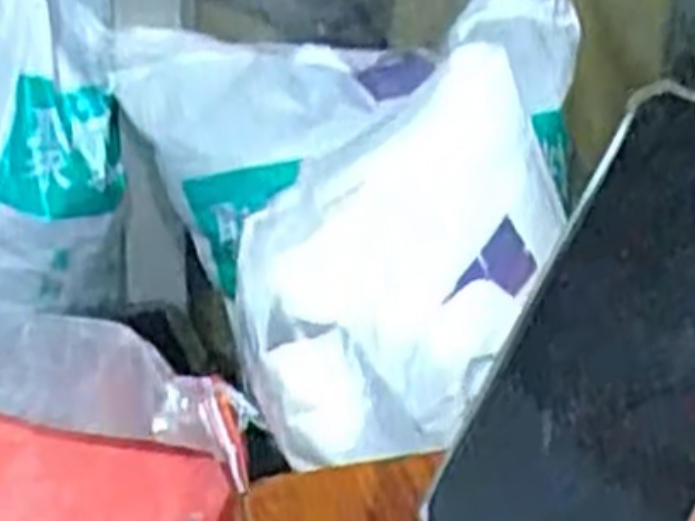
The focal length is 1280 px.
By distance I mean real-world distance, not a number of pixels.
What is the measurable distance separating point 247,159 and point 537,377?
650 mm

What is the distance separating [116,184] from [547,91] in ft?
1.321

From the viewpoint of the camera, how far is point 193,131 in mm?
1077

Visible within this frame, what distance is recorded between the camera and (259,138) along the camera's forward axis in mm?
1040

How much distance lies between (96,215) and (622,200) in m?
0.775

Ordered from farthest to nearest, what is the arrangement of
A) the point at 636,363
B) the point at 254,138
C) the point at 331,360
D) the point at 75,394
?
the point at 254,138, the point at 75,394, the point at 331,360, the point at 636,363

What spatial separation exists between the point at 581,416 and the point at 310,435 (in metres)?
0.218

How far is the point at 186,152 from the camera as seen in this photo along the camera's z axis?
1063 millimetres

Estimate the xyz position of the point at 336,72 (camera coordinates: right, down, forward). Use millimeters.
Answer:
(-10, -166, 1139)

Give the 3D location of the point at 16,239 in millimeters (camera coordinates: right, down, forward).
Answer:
(-280, -18, 1087)

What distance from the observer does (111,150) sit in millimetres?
1118

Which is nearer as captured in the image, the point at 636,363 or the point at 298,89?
the point at 636,363

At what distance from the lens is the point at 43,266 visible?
3.645ft

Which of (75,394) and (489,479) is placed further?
(75,394)

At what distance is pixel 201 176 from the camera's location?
41.99 inches

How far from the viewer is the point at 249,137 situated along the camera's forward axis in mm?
1042

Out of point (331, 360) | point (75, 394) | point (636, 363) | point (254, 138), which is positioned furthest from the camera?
point (254, 138)

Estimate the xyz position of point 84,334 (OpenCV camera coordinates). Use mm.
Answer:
(-184, 52, 896)

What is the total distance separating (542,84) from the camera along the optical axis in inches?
46.61

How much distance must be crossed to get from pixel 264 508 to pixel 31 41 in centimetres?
72.2

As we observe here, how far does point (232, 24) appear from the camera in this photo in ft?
4.481

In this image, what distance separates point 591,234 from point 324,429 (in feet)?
0.733

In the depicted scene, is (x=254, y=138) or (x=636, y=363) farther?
(x=254, y=138)
